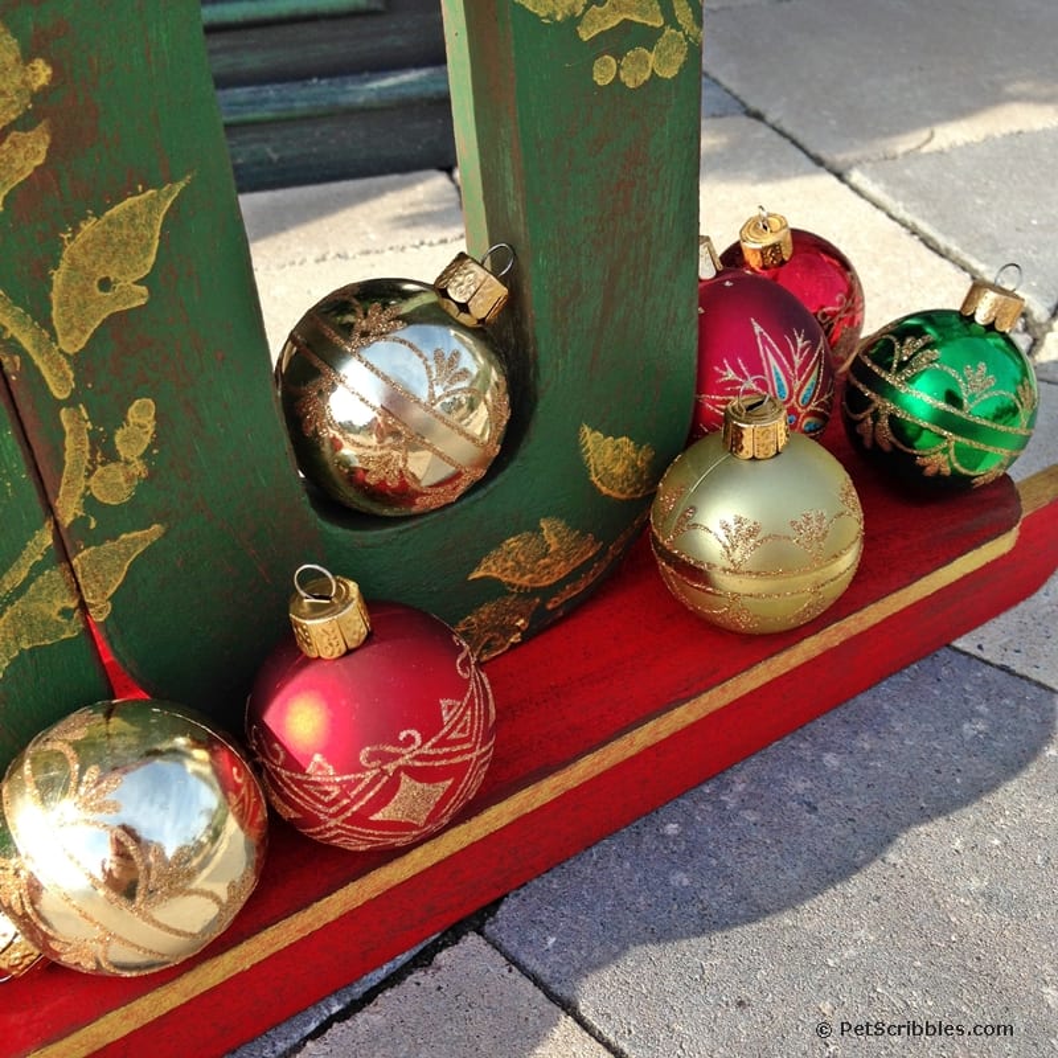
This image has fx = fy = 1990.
Width across the christmas ball ornament seen at x=368, y=720, please.
Answer:
Best guess: 6.5 cm.
Would you say the green christmas ornament seen at x=944, y=393 or the gold ornament cap seen at x=327, y=614 is farther from the camera?
Answer:
I think the green christmas ornament.
How wide is the green christmas ornament seen at x=944, y=393 from the gripper's point of view?
Answer:
Around 6.9 cm, I'd say.
What's the depth to the christmas ball ornament seen at x=368, y=720?
Answer:
The camera is 52.6 cm from the christmas ball ornament seen at x=368, y=720.
Tell me how wide the gold ornament cap seen at x=327, y=614 is.
Answer:
My estimate is 2.0 cm.
